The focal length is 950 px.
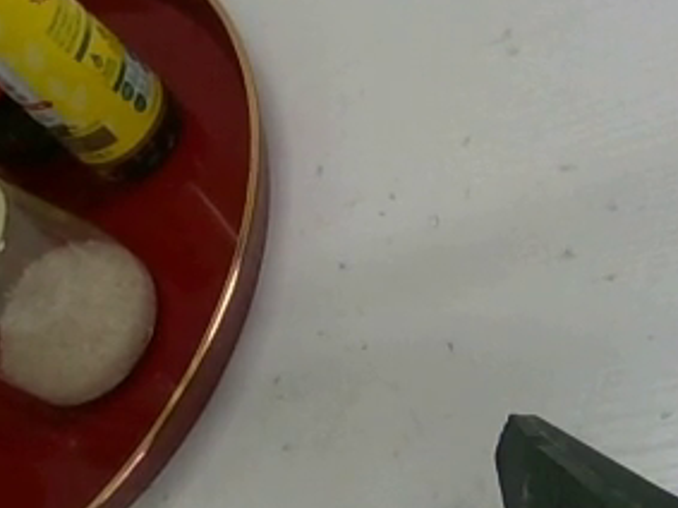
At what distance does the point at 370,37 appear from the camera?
13.92 inches

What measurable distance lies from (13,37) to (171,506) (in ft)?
0.52

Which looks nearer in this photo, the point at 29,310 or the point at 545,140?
the point at 29,310

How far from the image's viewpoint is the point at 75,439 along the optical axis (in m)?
0.32

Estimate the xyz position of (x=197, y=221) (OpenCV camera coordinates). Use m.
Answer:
(-0.052, -0.011, 0.341)

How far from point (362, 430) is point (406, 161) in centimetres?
9.3

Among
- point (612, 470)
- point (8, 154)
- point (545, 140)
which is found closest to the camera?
point (612, 470)

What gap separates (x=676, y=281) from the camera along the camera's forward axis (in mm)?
270

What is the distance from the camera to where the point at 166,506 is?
300 mm

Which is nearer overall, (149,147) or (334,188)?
(334,188)

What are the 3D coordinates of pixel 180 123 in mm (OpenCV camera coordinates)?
(-62, -50, 365)

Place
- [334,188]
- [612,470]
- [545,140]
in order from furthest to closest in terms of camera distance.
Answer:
[334,188]
[545,140]
[612,470]

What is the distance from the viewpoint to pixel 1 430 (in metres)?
0.34

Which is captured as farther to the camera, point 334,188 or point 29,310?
point 334,188

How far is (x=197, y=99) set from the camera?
1.210 ft

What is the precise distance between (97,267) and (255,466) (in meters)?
0.08

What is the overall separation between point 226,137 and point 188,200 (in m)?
0.03

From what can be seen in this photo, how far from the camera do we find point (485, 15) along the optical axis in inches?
13.26

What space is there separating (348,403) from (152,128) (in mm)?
131

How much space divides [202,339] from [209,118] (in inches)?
4.15

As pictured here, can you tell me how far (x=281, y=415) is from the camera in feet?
0.98

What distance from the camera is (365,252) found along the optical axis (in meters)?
0.31

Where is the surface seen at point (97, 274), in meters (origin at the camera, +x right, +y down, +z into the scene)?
(-0.079, 0.007, 0.302)
